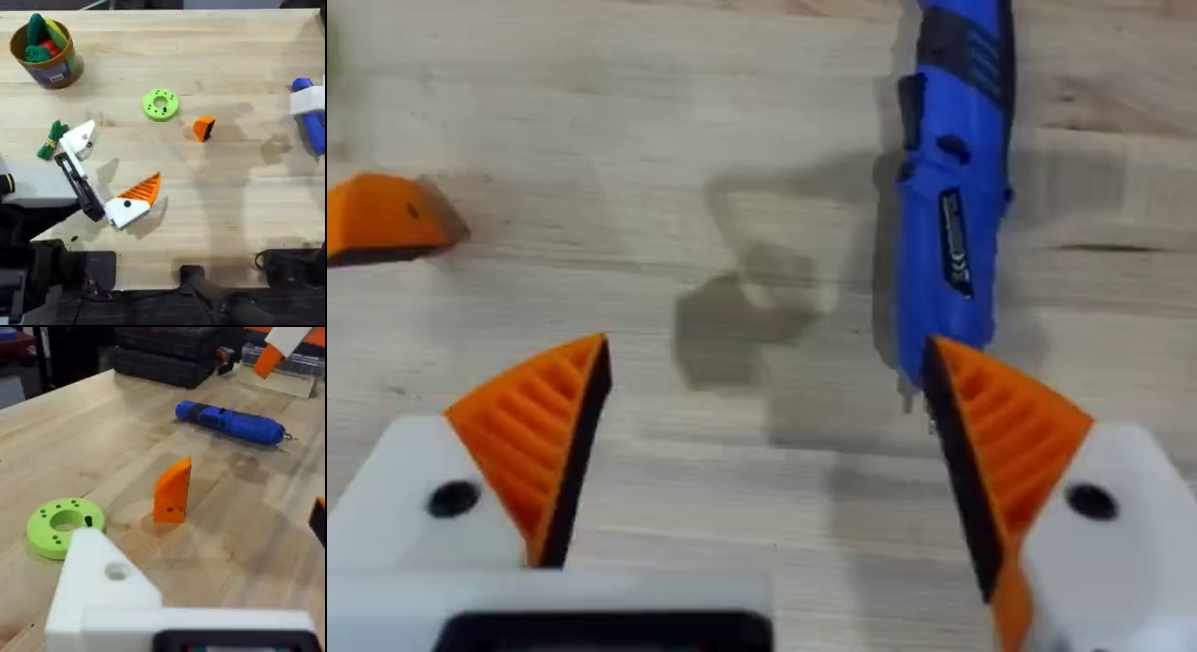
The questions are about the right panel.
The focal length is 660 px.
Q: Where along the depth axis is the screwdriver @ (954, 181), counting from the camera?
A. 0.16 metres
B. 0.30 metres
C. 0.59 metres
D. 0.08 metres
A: B.
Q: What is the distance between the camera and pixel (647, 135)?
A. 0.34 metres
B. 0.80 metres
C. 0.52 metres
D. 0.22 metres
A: A.
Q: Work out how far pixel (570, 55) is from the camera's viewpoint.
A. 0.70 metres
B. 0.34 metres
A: B.
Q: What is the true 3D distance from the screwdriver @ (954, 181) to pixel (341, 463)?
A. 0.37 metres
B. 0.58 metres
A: A.
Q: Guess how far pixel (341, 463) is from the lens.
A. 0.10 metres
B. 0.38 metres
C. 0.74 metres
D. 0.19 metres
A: B.
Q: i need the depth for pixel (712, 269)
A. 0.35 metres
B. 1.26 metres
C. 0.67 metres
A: A.
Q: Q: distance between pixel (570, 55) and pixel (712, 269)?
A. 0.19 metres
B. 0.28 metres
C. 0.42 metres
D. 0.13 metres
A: D.
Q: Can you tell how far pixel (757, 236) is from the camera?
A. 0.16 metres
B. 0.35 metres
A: B.
